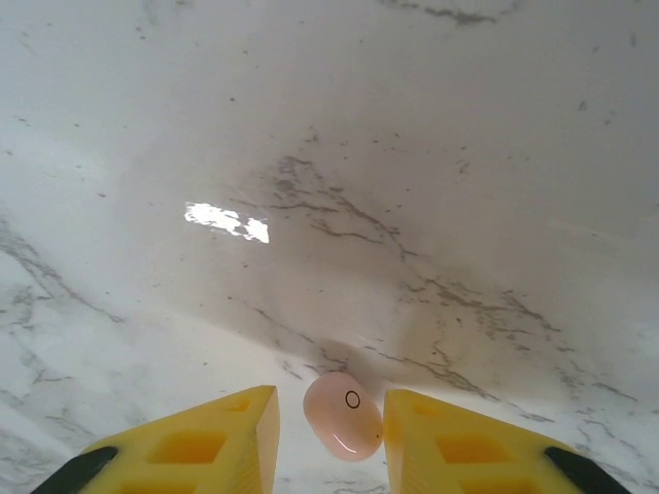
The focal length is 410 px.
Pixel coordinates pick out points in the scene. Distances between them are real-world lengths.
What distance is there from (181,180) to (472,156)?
58 mm

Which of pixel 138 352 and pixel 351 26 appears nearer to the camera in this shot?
pixel 351 26

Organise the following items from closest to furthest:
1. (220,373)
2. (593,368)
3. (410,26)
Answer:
(410,26), (593,368), (220,373)

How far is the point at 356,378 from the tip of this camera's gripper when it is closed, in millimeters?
12

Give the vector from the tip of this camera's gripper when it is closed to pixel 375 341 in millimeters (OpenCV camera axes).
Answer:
(10, -14, 2)

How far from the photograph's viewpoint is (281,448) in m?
0.122

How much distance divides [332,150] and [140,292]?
0.064 metres

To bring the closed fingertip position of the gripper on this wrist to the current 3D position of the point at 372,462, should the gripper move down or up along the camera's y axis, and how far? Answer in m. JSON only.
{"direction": "down", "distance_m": 0.026}

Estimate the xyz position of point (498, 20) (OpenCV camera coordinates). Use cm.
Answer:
(2.5, -3.5, 6.1)

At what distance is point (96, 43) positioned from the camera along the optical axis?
7.5 cm

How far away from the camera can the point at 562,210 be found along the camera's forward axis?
0.072 m

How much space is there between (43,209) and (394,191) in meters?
0.084

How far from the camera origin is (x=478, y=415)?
0.074 meters

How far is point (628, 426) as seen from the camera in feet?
0.300

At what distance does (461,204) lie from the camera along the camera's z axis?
75 millimetres

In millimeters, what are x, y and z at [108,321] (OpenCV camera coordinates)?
(-61, 20, 112)

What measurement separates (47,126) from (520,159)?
95 millimetres

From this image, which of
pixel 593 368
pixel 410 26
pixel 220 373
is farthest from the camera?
pixel 220 373

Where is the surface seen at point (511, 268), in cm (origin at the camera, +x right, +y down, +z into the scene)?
(3.6, 0.4, 7.9)

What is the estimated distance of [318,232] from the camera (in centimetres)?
8.4

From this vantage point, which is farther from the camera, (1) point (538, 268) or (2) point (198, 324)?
(2) point (198, 324)

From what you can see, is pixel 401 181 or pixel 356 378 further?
pixel 356 378

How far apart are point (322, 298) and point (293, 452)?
59 mm

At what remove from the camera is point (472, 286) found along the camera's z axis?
0.272ft

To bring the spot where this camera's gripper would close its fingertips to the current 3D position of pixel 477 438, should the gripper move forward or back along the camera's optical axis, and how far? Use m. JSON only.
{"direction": "back", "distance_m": 0.024}

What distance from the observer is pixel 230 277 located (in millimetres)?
95

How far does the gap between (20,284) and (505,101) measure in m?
0.128
